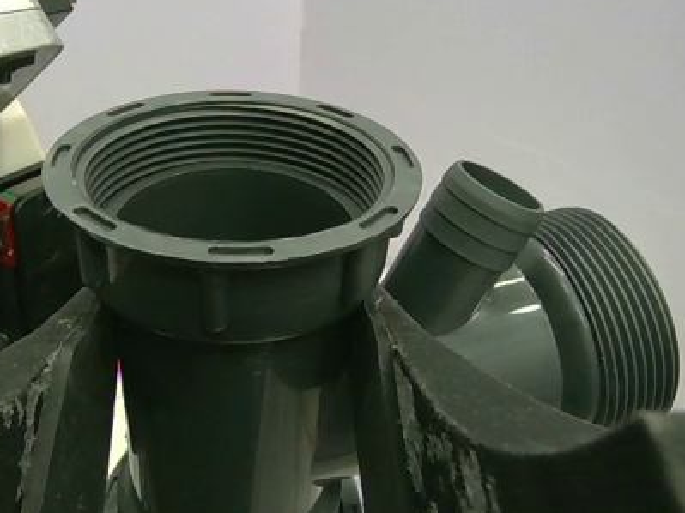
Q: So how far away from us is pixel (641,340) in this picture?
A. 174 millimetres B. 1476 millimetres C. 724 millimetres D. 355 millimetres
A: A
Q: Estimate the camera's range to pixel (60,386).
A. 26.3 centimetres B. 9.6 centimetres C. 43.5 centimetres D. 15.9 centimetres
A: B
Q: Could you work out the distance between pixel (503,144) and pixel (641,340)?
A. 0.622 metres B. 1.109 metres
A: A
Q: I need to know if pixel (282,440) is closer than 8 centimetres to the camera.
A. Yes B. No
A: B
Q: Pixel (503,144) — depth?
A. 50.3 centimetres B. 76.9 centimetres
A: B
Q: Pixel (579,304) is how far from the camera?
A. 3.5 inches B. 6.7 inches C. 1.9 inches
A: B
